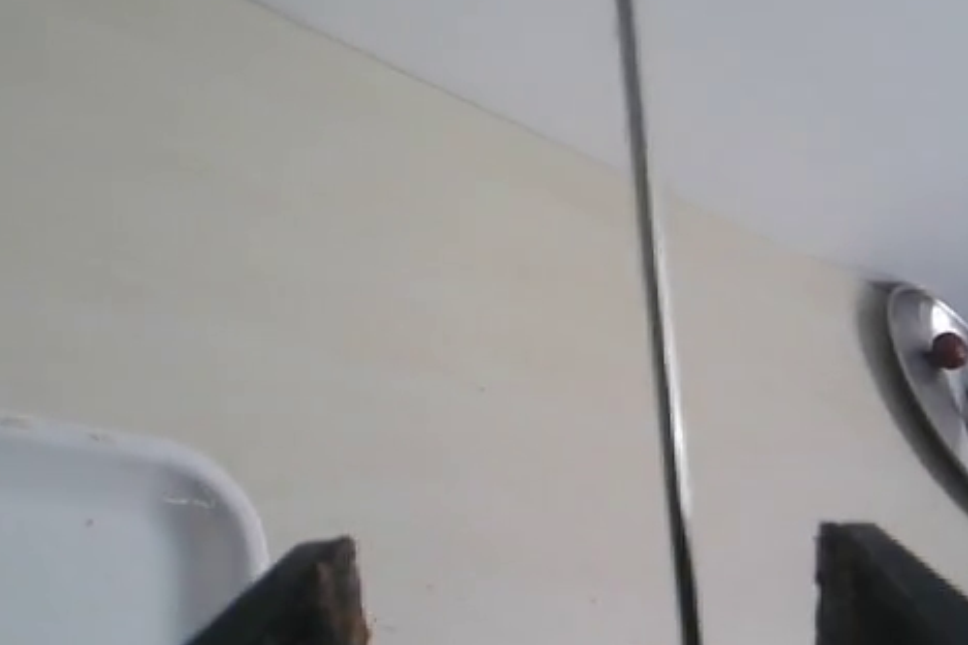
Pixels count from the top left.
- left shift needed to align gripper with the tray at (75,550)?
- yes
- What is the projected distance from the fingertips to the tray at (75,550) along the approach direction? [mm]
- The approach depth from the fingertips to the tray at (75,550) is about 115 mm.
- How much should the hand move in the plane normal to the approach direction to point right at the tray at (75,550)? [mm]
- The in-plane displacement from the gripper axis to the tray at (75,550) amounts to 122 mm left and 65 mm down.
